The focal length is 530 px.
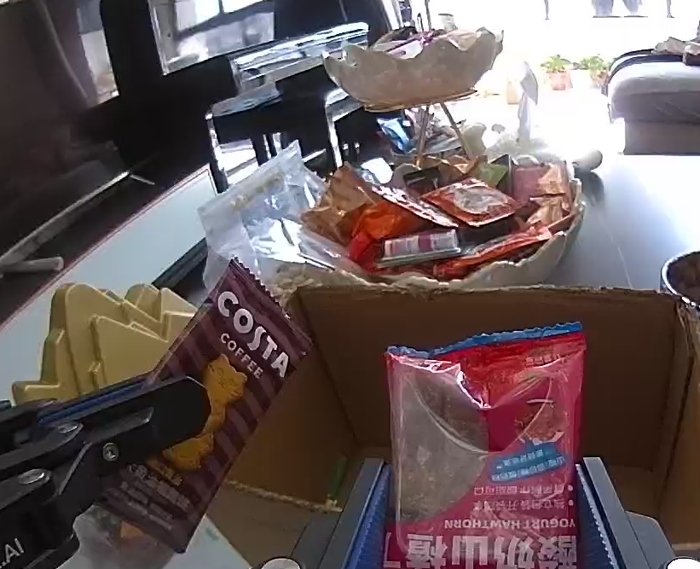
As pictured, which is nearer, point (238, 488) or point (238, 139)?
point (238, 488)

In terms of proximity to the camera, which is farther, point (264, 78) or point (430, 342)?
point (264, 78)

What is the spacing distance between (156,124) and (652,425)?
5.985 feet

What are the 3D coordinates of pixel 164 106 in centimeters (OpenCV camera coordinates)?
(-66.4, -60.9, 167.5)

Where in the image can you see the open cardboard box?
(697, 424)

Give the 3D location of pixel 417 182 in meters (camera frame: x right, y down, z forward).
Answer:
(0.073, -0.115, 0.582)

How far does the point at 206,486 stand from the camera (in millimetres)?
161

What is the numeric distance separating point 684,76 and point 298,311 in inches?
66.41

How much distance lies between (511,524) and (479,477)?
0.043 ft

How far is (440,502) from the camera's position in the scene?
0.353 ft

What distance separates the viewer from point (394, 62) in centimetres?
46.6

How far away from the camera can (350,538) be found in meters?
0.085

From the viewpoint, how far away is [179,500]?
0.509 feet

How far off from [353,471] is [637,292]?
0.776ft

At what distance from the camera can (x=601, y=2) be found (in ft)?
10.551

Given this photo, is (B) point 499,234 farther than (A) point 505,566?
Yes

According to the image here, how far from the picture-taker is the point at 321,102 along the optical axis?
194.1 cm

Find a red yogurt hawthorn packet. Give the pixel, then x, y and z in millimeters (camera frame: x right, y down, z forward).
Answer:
(488, 433), at (31, 34, 114)

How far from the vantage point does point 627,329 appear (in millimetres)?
247
